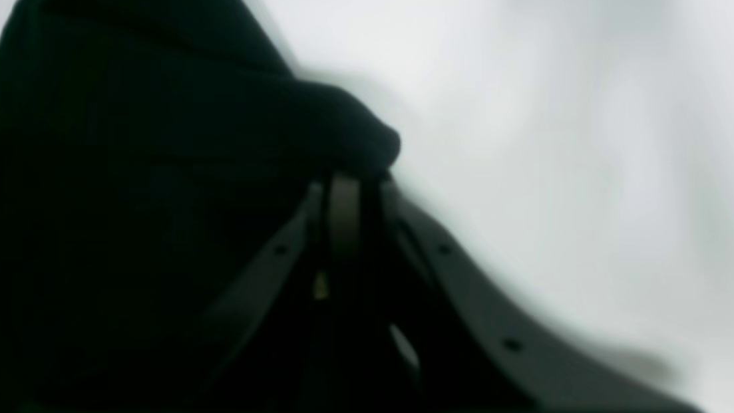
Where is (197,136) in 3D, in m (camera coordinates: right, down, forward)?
(-0.069, -0.029, 0.149)

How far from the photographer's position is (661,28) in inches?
4.64

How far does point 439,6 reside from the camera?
0.141 m

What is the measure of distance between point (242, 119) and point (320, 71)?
0.038 m

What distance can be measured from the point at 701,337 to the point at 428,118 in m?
0.108

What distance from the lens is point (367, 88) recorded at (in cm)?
14.5

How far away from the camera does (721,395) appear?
102mm

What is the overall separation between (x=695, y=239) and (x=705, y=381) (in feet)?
0.135

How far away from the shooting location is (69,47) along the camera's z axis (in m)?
0.169

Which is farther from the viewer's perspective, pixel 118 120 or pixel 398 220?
pixel 118 120

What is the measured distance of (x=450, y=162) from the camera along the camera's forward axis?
0.435 feet

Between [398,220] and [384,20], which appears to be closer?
[398,220]

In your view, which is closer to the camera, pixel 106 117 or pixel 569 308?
pixel 569 308

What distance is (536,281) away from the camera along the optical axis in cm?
12.0

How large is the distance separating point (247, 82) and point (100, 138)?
78 mm

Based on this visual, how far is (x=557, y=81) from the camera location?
0.125 meters

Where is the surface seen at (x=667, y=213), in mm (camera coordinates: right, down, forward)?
(92, 2, 112)
